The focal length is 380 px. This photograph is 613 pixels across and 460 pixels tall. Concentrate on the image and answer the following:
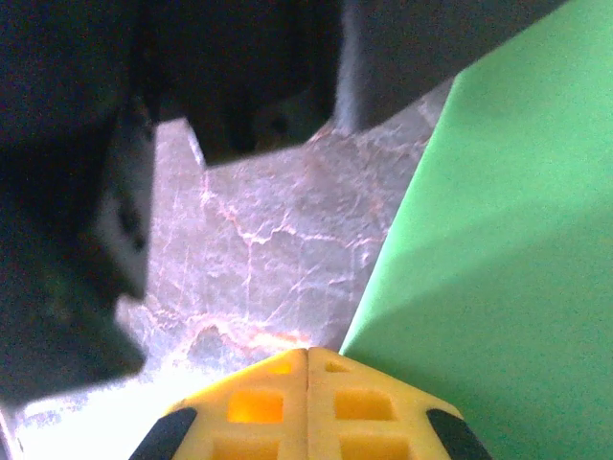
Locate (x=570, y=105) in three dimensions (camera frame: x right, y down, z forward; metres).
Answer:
(0.046, -0.021, 0.065)

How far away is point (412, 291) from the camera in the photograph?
8.0 cm

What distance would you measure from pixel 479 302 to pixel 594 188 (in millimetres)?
28

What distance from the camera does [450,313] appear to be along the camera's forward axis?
0.076m

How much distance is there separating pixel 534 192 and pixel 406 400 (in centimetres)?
4.4

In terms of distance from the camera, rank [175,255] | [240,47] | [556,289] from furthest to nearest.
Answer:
[175,255]
[556,289]
[240,47]

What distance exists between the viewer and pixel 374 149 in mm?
89

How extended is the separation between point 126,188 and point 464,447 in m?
0.058

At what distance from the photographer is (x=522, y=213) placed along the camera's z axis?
0.069m

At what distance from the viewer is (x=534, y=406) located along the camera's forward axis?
0.218ft

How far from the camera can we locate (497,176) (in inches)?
2.81

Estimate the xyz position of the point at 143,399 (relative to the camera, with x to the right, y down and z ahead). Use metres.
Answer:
(-0.066, 0.068, 0.147)

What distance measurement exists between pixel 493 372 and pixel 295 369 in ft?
0.128

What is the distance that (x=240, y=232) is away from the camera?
116 mm

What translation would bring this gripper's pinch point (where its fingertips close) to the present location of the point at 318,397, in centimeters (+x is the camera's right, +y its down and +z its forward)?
(0.1, -0.4, -2.5)

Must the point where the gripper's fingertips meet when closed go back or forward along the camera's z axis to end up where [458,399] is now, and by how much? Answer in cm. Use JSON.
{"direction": "back", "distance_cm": 1.9}

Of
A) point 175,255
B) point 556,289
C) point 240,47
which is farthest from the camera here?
point 175,255

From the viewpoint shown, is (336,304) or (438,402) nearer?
(438,402)

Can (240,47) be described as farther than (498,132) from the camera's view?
No

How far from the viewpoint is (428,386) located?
7.8 cm

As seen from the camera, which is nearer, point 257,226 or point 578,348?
point 578,348

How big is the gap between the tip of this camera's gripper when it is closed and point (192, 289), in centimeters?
5.6

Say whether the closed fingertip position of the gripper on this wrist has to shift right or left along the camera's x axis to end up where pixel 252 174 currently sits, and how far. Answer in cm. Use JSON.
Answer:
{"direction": "left", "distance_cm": 1.8}

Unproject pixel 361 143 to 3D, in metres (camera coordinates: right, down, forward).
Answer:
(0.012, -0.020, 0.091)

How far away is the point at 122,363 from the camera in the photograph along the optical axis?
0.097 ft

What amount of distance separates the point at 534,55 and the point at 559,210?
0.029m
